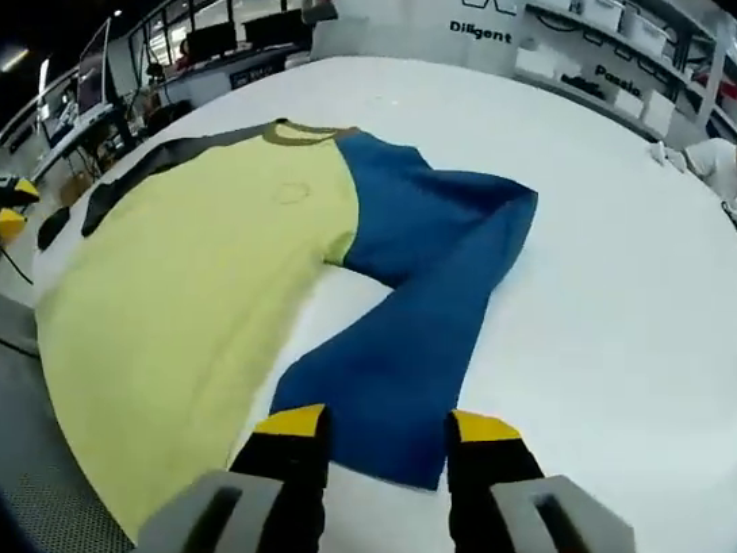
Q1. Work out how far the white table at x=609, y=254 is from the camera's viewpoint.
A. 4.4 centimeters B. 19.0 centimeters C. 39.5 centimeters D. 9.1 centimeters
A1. B

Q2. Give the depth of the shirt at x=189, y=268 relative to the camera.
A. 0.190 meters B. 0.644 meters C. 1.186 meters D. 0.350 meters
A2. A

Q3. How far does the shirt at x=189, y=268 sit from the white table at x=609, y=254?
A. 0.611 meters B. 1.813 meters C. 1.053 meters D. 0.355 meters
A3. D

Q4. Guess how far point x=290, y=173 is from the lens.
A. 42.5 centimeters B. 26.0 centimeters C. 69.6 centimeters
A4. B

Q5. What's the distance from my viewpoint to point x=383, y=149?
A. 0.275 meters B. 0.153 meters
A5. A

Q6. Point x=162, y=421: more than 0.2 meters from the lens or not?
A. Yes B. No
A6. B

